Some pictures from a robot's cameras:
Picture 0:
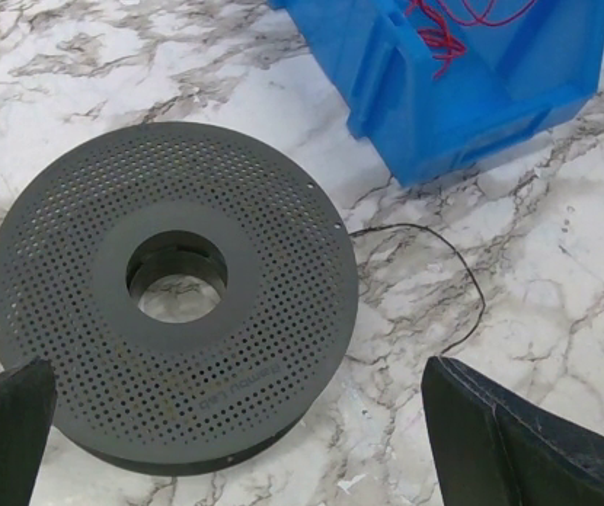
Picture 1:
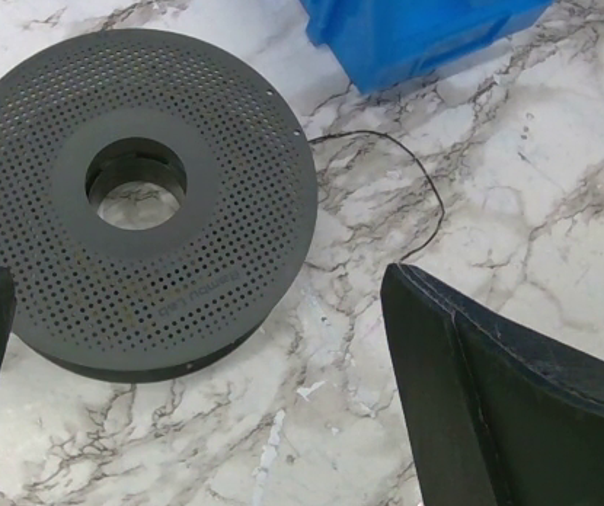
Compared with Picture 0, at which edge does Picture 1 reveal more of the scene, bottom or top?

bottom

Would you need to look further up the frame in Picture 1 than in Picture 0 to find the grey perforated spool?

yes

